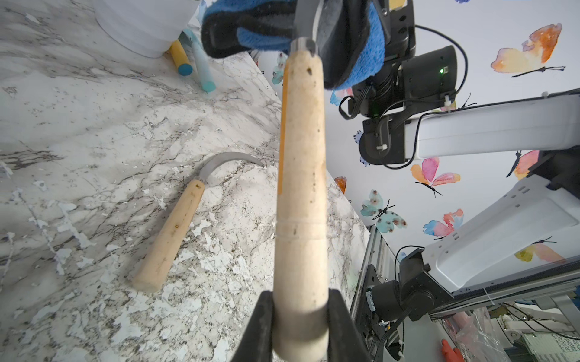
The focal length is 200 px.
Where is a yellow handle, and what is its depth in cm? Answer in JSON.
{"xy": [149, 278], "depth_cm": 17.1}
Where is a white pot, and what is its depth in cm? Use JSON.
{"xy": [146, 24], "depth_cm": 28.9}
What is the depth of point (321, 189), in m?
0.081
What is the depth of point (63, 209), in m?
0.173
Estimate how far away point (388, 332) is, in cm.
37.5
